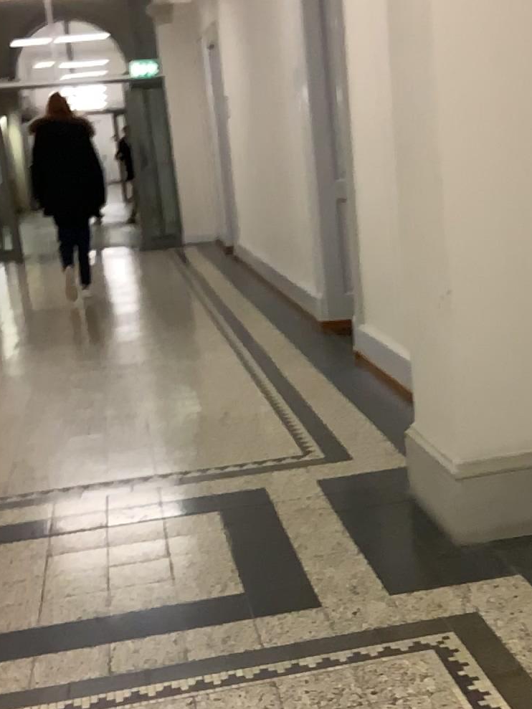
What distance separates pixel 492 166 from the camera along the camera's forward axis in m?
3.43

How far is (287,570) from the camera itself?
347 centimetres

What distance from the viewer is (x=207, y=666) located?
2.96 meters

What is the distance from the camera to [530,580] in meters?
3.23

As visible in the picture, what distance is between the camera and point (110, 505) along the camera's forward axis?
4.25 m

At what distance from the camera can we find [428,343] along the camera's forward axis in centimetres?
355

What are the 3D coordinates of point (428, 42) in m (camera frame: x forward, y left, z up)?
(3.42, -0.48, 0.92)

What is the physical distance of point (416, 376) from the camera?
3.61 meters

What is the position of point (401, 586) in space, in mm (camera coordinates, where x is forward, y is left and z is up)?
(3309, -396, -680)

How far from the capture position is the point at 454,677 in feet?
8.97

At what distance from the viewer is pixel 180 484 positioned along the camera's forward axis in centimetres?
440
